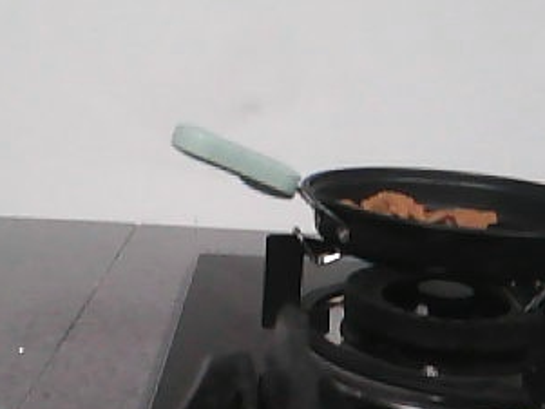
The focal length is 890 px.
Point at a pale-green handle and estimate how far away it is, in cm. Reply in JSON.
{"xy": [261, 171], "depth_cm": 39.4}
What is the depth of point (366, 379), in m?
0.42
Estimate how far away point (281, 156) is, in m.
0.74
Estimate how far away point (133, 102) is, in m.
0.73
